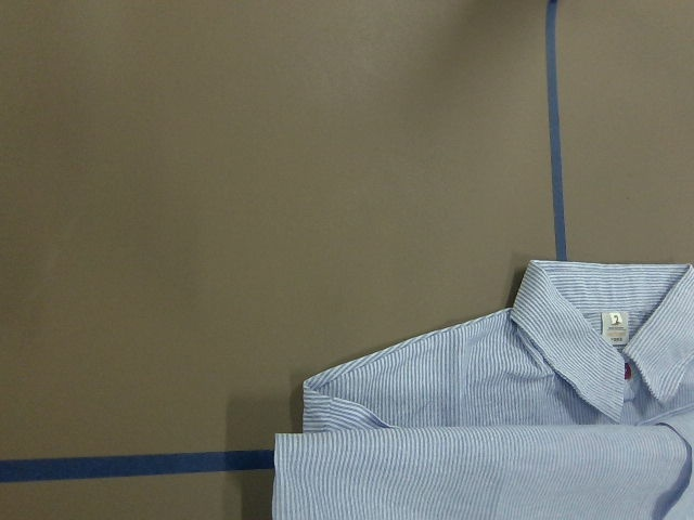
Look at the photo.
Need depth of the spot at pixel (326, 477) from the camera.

252 millimeters.

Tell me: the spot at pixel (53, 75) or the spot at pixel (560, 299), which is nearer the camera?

The spot at pixel (53, 75).

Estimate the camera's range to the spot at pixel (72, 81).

264 millimeters.

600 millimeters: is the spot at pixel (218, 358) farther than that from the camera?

No.

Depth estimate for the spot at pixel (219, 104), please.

291 millimeters.

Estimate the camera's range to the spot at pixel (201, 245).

276 millimeters.

